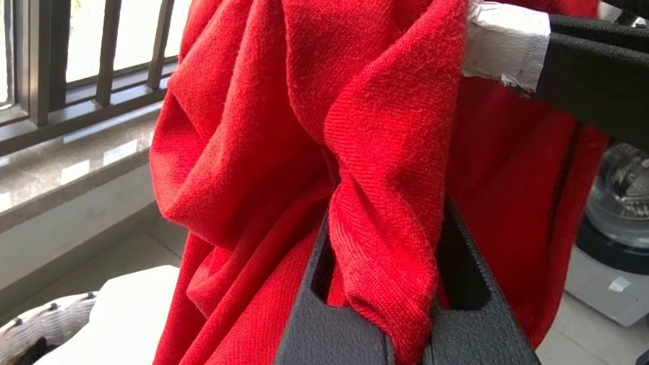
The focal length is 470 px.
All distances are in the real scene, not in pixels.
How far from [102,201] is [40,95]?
24.3cm

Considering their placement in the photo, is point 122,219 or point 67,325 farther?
point 122,219

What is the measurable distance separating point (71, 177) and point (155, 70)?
11.30 inches

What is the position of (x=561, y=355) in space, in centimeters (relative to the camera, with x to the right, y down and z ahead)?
(67.9, 49.5, 130.6)

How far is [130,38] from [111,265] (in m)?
0.477

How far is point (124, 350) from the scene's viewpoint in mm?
554

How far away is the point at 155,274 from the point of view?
629mm

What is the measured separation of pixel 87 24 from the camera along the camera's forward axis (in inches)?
32.95

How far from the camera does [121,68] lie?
38.52 inches

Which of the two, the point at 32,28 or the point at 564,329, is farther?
the point at 564,329

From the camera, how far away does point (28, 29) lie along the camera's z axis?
725 millimetres

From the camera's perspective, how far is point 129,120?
38.98 inches

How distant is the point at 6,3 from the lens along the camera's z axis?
0.720 m

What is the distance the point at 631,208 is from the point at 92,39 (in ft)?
4.256

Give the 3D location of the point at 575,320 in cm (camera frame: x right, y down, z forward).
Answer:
(79.2, 43.5, 143.8)

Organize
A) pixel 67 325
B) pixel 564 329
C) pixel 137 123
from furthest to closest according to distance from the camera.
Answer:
pixel 564 329 → pixel 137 123 → pixel 67 325

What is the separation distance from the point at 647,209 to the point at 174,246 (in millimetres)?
1183

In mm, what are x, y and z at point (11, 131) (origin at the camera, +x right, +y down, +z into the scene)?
(-500, -81, 770)

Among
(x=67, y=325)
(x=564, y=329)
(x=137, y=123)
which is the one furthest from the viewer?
(x=564, y=329)

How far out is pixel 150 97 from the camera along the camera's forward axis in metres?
0.994

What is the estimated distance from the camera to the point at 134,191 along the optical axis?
3.348ft

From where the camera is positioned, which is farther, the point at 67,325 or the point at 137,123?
the point at 137,123

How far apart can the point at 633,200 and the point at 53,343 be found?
1.287m
